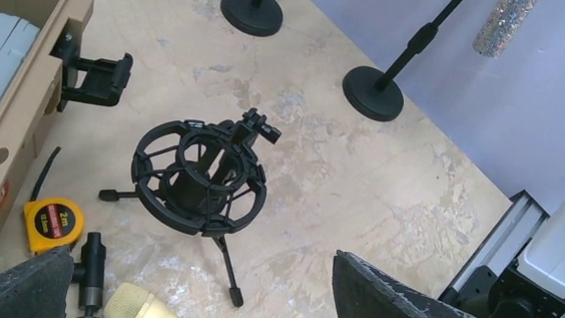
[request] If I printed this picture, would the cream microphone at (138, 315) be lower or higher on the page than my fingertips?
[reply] Lower
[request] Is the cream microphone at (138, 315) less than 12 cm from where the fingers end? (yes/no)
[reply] No
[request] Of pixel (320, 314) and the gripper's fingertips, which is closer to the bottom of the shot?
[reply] Pixel (320, 314)
